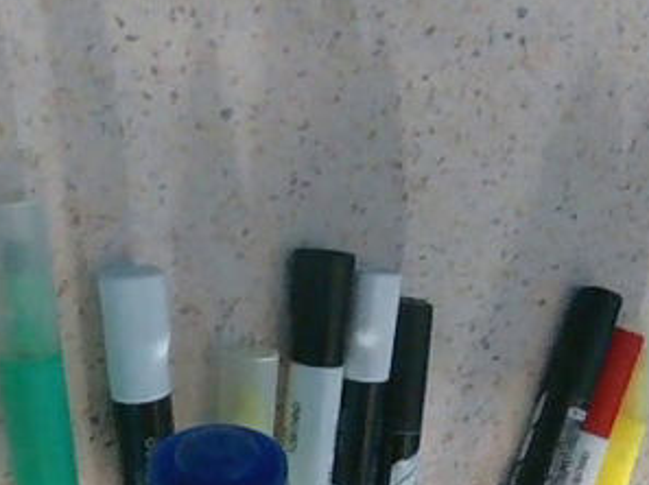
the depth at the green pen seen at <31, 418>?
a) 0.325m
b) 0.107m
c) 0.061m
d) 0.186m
d) 0.186m
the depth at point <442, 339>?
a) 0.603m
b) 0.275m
b) 0.275m
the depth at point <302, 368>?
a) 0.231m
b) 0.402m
a) 0.231m
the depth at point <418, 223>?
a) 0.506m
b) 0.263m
b) 0.263m
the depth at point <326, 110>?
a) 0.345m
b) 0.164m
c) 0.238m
c) 0.238m
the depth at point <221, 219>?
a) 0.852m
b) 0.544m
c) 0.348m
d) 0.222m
d) 0.222m
